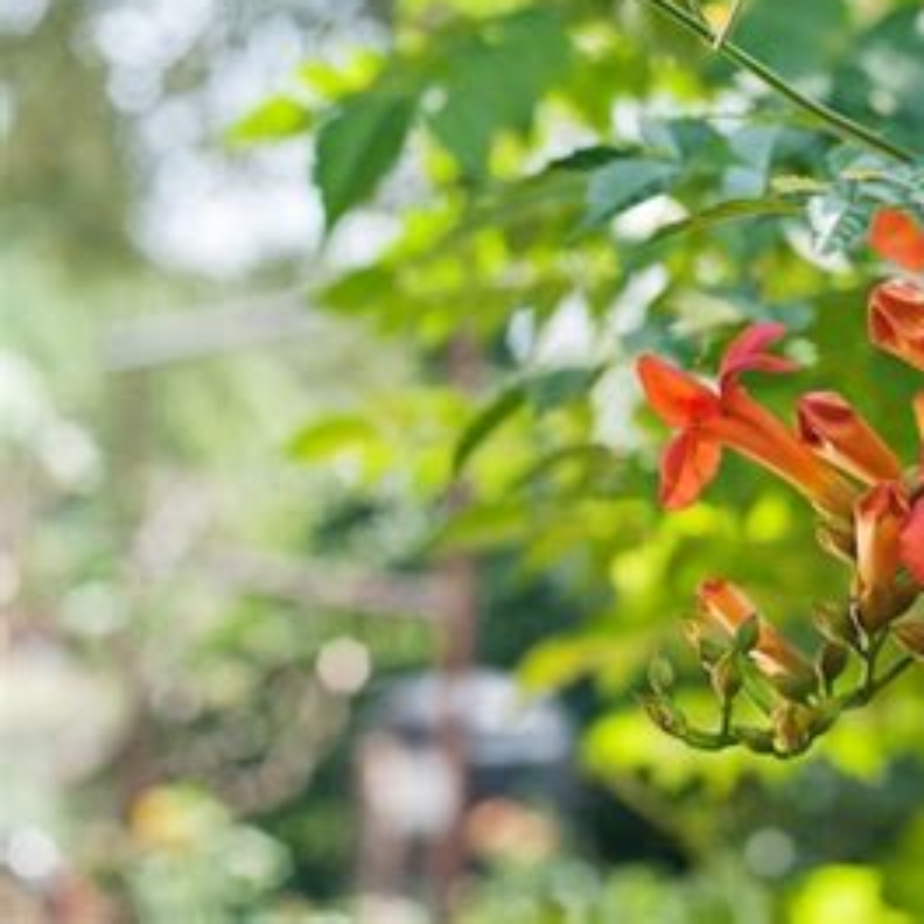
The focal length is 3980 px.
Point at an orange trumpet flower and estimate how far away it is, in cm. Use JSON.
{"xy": [733, 428], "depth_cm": 93.2}
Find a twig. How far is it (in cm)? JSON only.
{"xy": [659, 1], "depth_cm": 91.2}
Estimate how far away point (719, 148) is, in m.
1.107
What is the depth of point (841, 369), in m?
1.200
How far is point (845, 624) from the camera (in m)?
0.897
